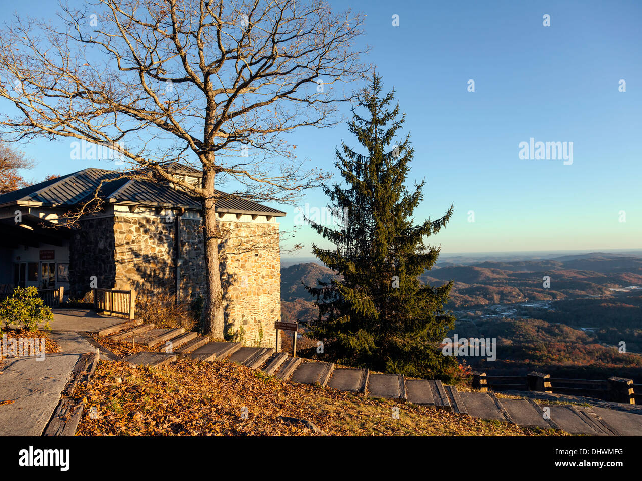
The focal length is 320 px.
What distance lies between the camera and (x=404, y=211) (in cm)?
1257

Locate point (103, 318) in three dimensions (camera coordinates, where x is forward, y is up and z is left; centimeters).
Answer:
(982, -238, 657)

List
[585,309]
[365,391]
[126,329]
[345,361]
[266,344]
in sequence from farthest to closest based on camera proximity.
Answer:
[585,309]
[266,344]
[345,361]
[126,329]
[365,391]

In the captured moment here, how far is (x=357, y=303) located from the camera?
36.3 feet

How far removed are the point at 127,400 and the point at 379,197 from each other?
9950 mm

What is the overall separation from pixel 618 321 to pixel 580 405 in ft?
118

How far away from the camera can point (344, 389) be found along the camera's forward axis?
275 inches

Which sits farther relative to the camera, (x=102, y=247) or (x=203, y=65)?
(x=102, y=247)

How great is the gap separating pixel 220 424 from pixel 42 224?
12.9 meters

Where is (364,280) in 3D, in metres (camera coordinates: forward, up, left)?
(11.99, -1.49, -1.63)

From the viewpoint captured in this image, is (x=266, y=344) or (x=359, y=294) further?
(x=266, y=344)

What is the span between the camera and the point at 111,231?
11779 mm

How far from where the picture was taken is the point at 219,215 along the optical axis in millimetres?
15179

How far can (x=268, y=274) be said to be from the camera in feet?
57.4

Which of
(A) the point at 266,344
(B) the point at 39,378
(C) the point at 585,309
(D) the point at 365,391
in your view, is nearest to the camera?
(B) the point at 39,378

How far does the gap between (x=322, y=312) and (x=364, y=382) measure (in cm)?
545

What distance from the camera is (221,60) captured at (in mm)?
9737

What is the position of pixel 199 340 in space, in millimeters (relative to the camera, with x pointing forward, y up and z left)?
(8818, -2740, 3312)

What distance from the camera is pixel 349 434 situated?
453cm

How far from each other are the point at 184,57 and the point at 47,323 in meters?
7.84

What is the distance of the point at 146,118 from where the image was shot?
9.08 metres

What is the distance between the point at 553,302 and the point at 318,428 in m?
48.3

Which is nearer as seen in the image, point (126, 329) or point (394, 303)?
point (126, 329)
